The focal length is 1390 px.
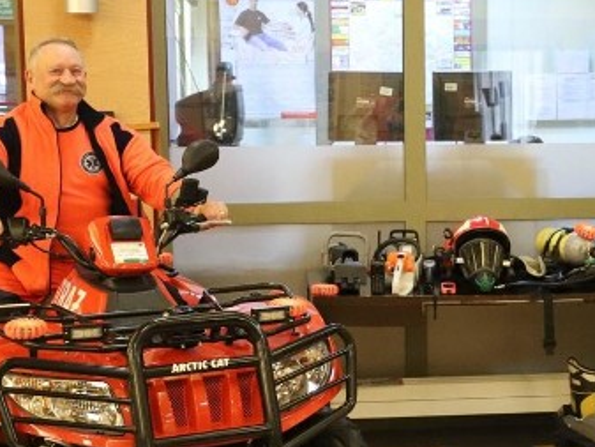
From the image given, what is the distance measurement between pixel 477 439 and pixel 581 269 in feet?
2.82

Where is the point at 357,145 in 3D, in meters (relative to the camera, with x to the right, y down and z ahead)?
(0.25, -0.32, 5.80)

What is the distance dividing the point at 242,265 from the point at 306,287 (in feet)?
0.94

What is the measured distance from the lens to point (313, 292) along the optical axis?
522 cm

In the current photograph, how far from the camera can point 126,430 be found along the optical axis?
125 inches

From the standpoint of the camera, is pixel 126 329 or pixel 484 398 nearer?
pixel 126 329

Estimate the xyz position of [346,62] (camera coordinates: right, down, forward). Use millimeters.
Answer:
(207, -664, 5791)

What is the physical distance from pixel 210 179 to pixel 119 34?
0.70m

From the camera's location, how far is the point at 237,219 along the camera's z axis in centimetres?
571

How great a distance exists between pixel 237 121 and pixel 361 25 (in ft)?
2.11

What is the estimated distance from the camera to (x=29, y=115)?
411 centimetres

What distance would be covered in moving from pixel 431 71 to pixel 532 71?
1.41ft

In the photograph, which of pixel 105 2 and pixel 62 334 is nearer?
pixel 62 334

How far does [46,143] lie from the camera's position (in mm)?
4083

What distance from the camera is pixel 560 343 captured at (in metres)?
5.88

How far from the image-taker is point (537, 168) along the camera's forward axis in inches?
229

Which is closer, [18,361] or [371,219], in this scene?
[18,361]

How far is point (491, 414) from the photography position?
18.4 feet

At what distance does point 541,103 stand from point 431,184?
23.1 inches

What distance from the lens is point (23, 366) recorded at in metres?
3.20

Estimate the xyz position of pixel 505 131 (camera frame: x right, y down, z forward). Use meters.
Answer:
(0.88, -0.39, 5.83)
